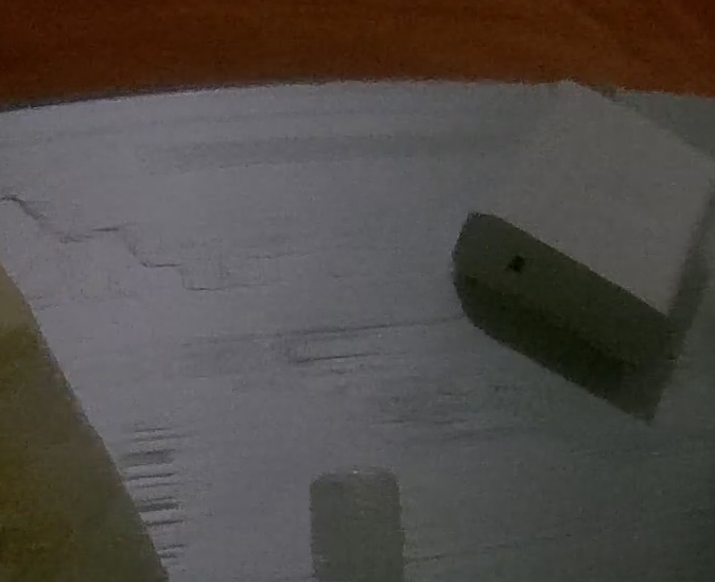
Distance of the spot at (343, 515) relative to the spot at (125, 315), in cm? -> 6.8 centimeters
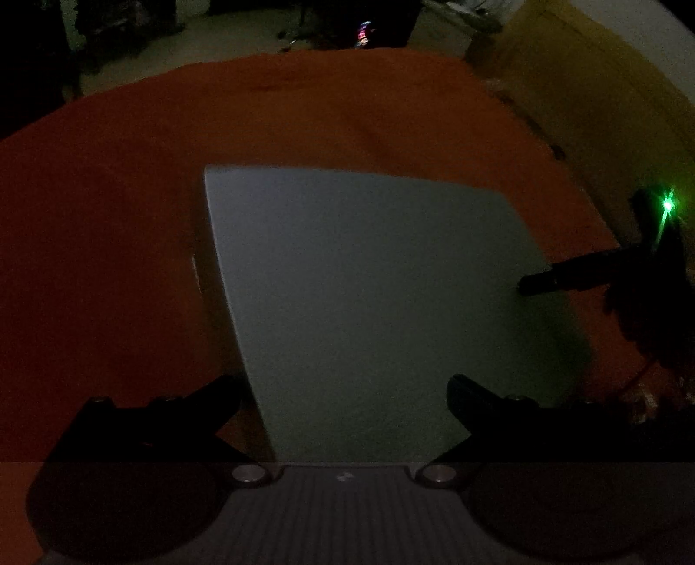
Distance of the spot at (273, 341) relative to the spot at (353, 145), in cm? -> 45.5 centimeters
